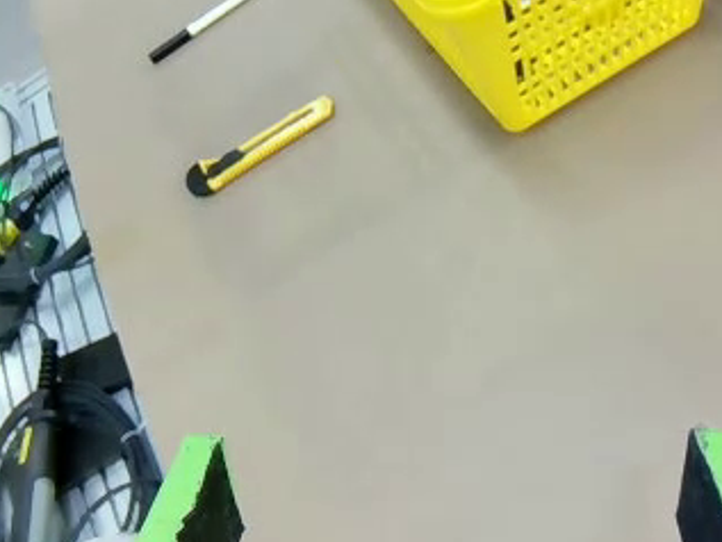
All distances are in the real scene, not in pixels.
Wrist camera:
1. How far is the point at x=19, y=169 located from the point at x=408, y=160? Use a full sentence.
Between the point at x=19, y=169 and the point at x=408, y=160, the distance is 618 millimeters.
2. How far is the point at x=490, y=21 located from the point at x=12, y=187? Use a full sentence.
Between the point at x=490, y=21 and the point at x=12, y=187, the distance is 758 millimeters.
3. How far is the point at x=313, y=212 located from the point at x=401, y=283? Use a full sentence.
Between the point at x=313, y=212 and the point at x=401, y=283, the distance is 107 millimeters.
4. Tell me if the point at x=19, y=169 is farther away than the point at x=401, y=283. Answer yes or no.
yes
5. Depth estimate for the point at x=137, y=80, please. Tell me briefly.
The point at x=137, y=80 sits 822 millimeters from the camera.
